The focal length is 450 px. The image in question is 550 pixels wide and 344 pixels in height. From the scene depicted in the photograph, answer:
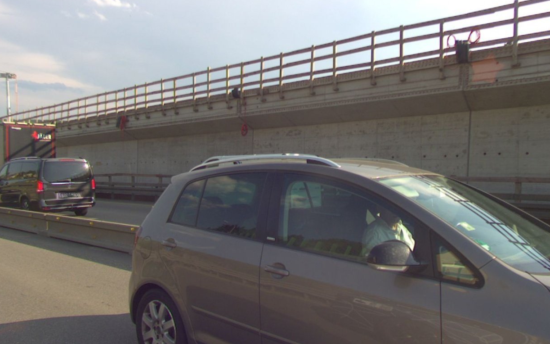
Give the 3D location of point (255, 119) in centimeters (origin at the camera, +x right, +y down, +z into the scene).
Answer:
(-89, -229, 2032)

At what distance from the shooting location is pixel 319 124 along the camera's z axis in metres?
18.9

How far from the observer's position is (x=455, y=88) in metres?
14.3

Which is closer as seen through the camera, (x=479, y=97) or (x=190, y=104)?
(x=479, y=97)

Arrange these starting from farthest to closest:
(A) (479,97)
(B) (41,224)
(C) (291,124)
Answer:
(C) (291,124), (A) (479,97), (B) (41,224)

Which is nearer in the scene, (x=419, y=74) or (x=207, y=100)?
(x=419, y=74)

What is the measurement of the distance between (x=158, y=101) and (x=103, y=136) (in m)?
6.83

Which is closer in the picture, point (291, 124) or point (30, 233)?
point (30, 233)

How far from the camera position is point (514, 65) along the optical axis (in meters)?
13.1

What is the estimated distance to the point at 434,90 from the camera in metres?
14.8

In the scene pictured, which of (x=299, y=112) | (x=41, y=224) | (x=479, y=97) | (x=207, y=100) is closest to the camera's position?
(x=41, y=224)

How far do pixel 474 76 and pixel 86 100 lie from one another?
25.1m

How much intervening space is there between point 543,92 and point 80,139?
2814 centimetres

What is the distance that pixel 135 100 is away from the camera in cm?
2624

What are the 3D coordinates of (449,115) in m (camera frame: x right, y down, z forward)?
(5.97, -1.88, 15.42)

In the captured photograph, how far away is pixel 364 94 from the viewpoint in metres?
16.4

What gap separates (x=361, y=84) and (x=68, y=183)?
1044cm

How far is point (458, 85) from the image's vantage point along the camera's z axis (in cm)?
1427

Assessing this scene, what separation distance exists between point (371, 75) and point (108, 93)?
18.5 m

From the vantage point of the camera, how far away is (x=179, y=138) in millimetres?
25274

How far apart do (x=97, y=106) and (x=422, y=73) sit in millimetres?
21758

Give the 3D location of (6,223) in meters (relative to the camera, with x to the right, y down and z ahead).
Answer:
(-7.03, 1.30, 11.65)

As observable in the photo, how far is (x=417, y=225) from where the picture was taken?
349 centimetres
